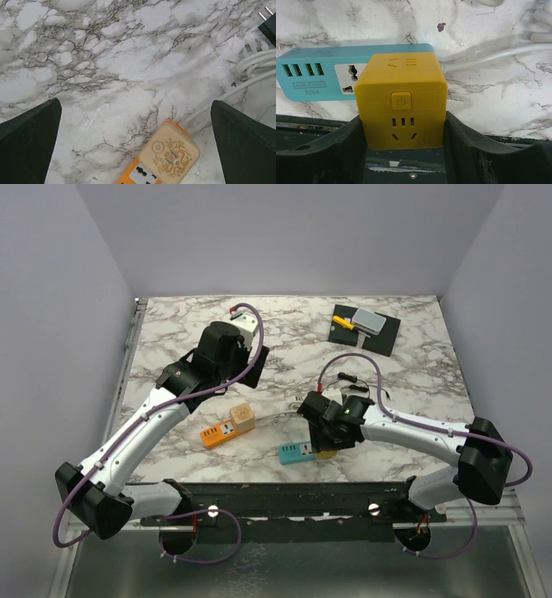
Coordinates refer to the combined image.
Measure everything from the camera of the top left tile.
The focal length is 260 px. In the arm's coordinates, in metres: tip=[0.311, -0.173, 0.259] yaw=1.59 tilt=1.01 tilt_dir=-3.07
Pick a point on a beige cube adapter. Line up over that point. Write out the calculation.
Beige cube adapter: at (169, 153)
Where the gripper would land: (157, 106)
Error right in the picture ≈ 0.018 m
Error up in the picture ≈ -0.053 m
Picture right, in the arm's axes = (cos(yaw), sin(yaw)) = (cos(1.59), sin(1.59)) = (-0.019, 1.000)
Picture up, in the arm's axes = (-sin(yaw), cos(yaw)) = (-1.000, -0.019)
Move = error right × picture right + error up × picture up = 0.018 × (-0.019, 1.000) + (-0.053) × (-1.000, -0.019) = (0.053, 0.019) m
New position = tip + move = (0.311, -0.173) + (0.053, 0.019) = (0.364, -0.154) m
Distance to move = √(0.053² + 0.019²) = 0.056 m
Lined up before the move (within 0.02 m)? 0.056 ≥ 0.02, so no
